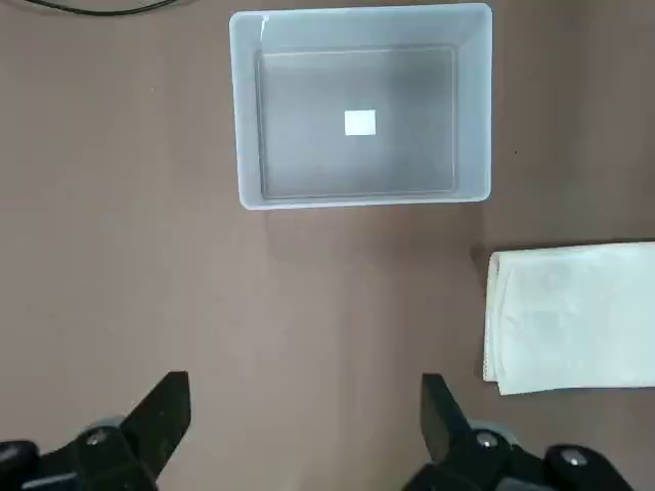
(1) i need the depth for the box seen at (361, 107)
Solution: 59.3 cm
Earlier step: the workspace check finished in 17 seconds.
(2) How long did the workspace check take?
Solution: 17 seconds
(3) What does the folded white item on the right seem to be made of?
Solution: Fabric, like cloth
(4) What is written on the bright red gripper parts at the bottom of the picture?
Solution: The gripper parts at the bottom are black, not red, and no writing can be seen on them.
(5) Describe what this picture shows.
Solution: A view down onto a brown surface shows a clear plastic bin with a small white square in it, a folded white item to the right, part of a dark cable at the top left, and black gripper parts at the bottom.
